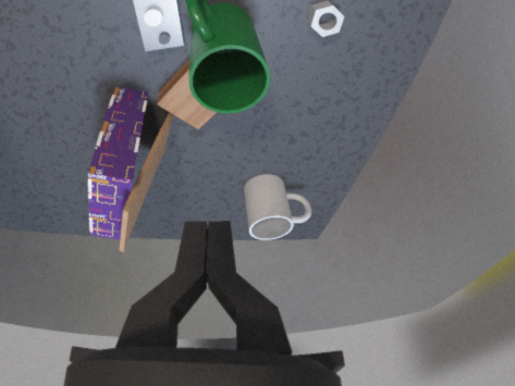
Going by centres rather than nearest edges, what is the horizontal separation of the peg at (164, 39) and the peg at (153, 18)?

~2.7 cm

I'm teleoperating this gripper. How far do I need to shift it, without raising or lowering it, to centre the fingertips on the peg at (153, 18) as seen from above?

~4.7 cm

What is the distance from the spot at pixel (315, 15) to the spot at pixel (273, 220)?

~32.1 cm

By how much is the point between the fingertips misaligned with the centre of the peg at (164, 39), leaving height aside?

~4.6 cm

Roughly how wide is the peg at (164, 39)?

~1.2 cm

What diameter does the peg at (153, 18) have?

~1.7 cm

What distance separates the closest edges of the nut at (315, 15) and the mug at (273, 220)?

~23.9 cm

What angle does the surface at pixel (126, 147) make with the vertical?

~0 degrees

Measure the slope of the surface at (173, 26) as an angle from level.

~1 degree

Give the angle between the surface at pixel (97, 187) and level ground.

~0 degrees

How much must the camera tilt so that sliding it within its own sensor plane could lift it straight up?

~37 degrees

